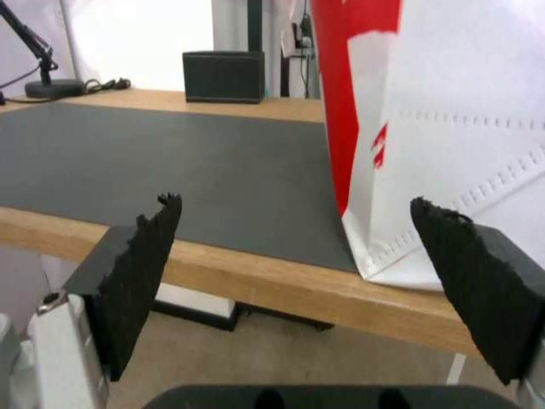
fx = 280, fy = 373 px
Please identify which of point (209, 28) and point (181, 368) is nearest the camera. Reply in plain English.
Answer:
It's point (209, 28).
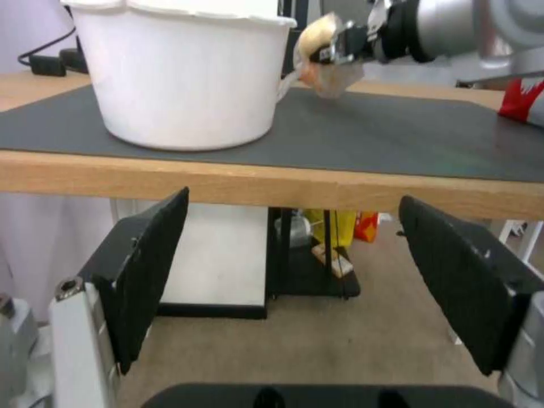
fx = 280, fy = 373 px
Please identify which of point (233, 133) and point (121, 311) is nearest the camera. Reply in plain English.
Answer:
It's point (121, 311).
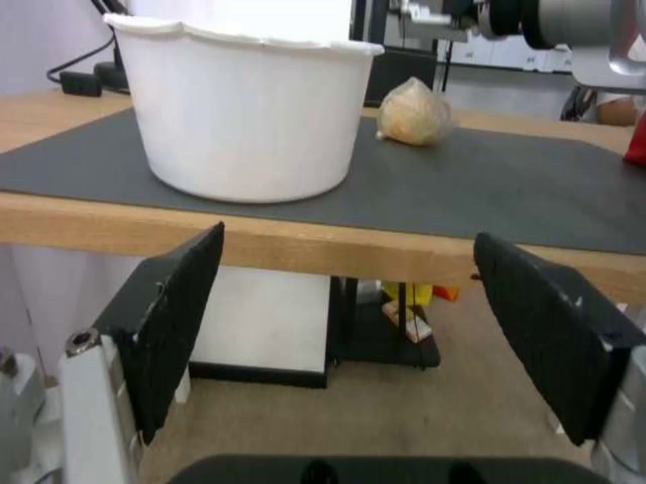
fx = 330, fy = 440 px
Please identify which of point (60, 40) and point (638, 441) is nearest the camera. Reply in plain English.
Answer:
It's point (638, 441).
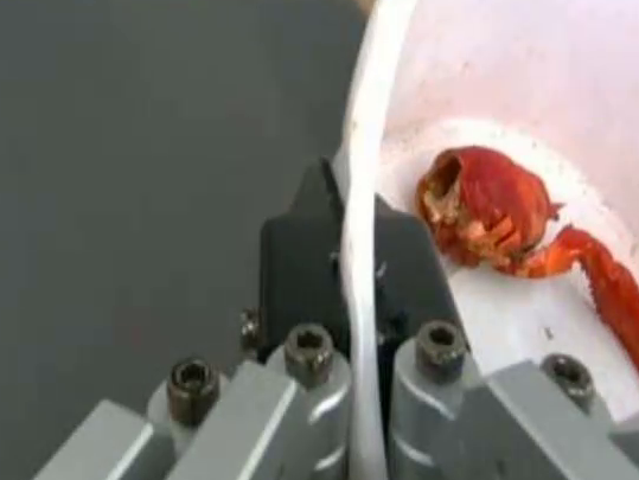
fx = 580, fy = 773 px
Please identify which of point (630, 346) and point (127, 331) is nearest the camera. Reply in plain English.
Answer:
It's point (630, 346).
